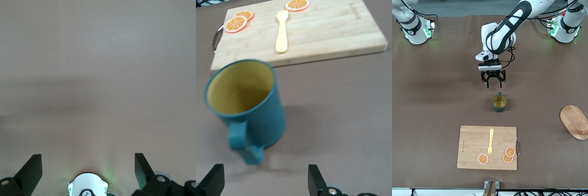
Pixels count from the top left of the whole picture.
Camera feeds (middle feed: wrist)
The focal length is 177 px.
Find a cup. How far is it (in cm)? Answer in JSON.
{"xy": [246, 104], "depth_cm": 27.4}
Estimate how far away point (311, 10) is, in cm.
39.9
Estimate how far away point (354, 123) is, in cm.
24.7
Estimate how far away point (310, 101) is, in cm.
28.1
